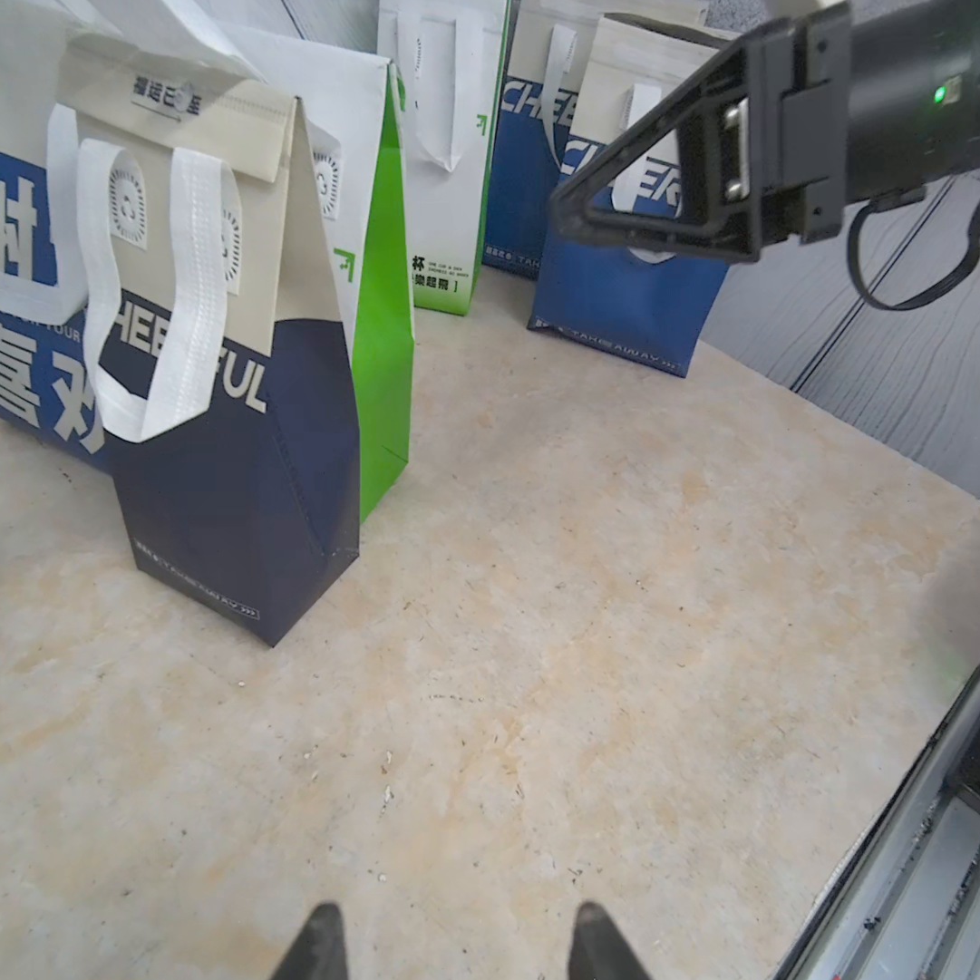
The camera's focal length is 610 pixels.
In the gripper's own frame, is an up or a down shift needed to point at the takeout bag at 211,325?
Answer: up
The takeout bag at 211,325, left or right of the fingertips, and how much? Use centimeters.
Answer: left by 9.8cm
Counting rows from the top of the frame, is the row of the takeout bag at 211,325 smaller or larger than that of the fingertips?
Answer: smaller
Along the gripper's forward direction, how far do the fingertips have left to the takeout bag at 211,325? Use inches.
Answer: ~8.6in
